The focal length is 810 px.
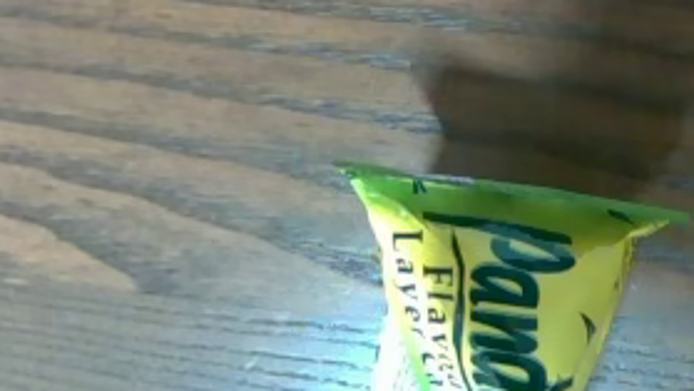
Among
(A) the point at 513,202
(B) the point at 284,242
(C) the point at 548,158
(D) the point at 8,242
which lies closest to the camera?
(A) the point at 513,202

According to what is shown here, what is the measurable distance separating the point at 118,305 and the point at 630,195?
11.4 centimetres

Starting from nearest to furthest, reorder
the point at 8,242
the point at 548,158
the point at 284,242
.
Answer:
the point at 548,158 → the point at 284,242 → the point at 8,242

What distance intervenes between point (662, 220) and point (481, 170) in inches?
1.51

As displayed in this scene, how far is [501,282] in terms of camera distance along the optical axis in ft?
0.396

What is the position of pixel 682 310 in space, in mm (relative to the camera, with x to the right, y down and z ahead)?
(64, 22, 147)

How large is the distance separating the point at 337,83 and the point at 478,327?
0.065m

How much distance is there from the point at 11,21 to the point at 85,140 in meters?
0.032

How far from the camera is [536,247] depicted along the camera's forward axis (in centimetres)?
12.0

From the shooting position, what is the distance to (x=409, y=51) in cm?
16.0

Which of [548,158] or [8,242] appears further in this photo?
[8,242]

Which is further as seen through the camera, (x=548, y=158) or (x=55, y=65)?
(x=55, y=65)

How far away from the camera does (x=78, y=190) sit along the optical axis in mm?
189

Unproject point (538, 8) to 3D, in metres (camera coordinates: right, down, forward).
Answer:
(0.037, -0.036, 0.151)

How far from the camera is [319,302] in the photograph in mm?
172

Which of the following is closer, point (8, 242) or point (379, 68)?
point (379, 68)

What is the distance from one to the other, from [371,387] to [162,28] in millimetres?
88

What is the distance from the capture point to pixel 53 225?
0.630 ft

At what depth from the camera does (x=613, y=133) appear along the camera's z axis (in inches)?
5.82

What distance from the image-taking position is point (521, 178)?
0.154 metres

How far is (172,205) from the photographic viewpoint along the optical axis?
181 millimetres

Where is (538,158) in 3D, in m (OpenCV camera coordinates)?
(0.037, -0.007, 0.153)

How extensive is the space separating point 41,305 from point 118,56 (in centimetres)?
6.0
